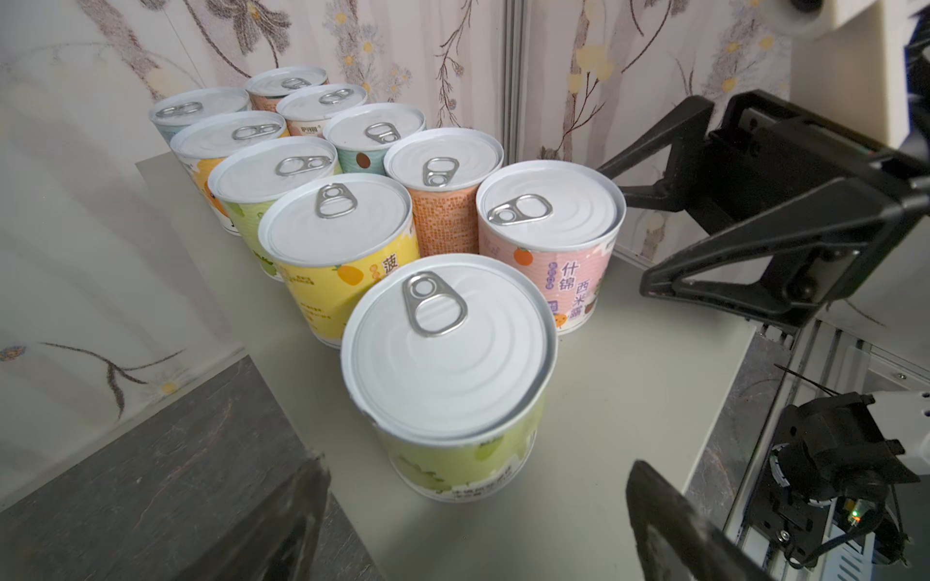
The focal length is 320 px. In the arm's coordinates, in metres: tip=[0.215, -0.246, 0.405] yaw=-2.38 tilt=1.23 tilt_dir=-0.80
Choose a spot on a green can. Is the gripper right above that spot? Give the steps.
Green can: pixel (450, 344)
Where the gripper would land: (475, 515)
Error right in the picture ~ -0.007 m
Error up in the picture ~ 0.034 m
Picture right, in the arm's axes = (cos(yaw), sin(yaw)) = (cos(-2.38), sin(-2.38)) = (-0.724, -0.690)
Picture up, in the arm's axes = (-sin(yaw), cos(yaw)) = (0.690, -0.724)
Move = error right * picture right + error up * picture up = -0.007 * (-0.724, -0.690) + 0.034 * (0.690, -0.724) = (0.029, -0.020) m
Target = tip + move = (0.215, -0.246) + (0.029, -0.020) = (0.244, -0.266) m
Distance to move = sqrt(0.029**2 + (-0.020)**2) = 0.035 m
Lined up (within 0.02 m)? 0.035 >= 0.02, so no
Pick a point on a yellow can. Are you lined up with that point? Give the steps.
Yellow can: pixel (337, 233)
Where the gripper would land: (475, 515)
Error right in the picture ~ -0.065 m
Error up in the picture ~ 0.098 m
Picture right, in the arm's axes = (cos(yaw), sin(yaw)) = (cos(-2.38), sin(-2.38)) = (-0.724, -0.690)
Picture up, in the arm's axes = (-sin(yaw), cos(yaw)) = (0.690, -0.724)
Move = error right * picture right + error up * picture up = -0.065 * (-0.724, -0.690) + 0.098 * (0.690, -0.724) = (0.115, -0.026) m
Target = tip + move = (0.215, -0.246) + (0.115, -0.026) = (0.330, -0.272) m
Distance to move = sqrt(0.115**2 + (-0.026)**2) = 0.118 m
Lined up (within 0.02 m)? 0.118 >= 0.02, so no
